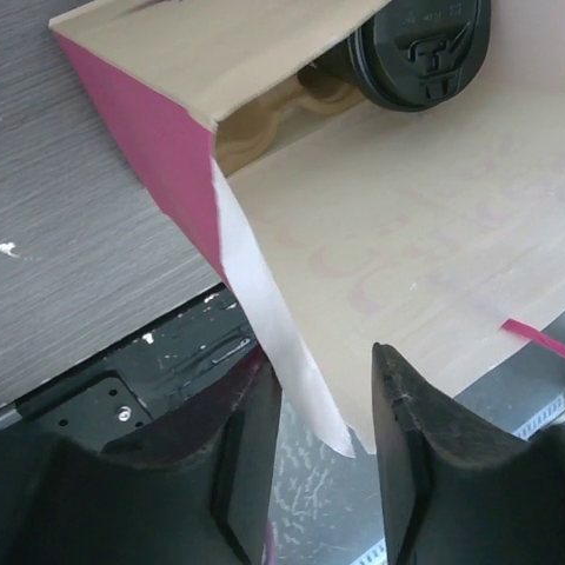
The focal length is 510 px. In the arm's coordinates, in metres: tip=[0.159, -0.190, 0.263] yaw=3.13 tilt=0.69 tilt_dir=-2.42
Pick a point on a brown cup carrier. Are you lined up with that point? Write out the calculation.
Brown cup carrier: at (313, 91)
Where the gripper would land if lowered vertically: (136, 180)
Error right in the image ~ 0.120 m
Error up in the image ~ 0.053 m
Image right, in the arm's axes = (cos(yaw), sin(yaw)) = (cos(3.13), sin(3.13)) = (-1.000, 0.012)
Image up, in the arm's axes = (-sin(yaw), cos(yaw)) = (-0.012, -1.000)
Move = error right * image right + error up * image up = 0.120 * (-1.000, 0.012) + 0.053 * (-0.012, -1.000) = (-0.121, -0.052) m
Target = tip + move = (0.159, -0.190) + (-0.121, -0.052) = (0.038, -0.242) m
Length of the move = sqrt((-0.121)**2 + (-0.052)**2) = 0.132 m
Lined up (within 0.02 m)? 0.132 >= 0.02, so no
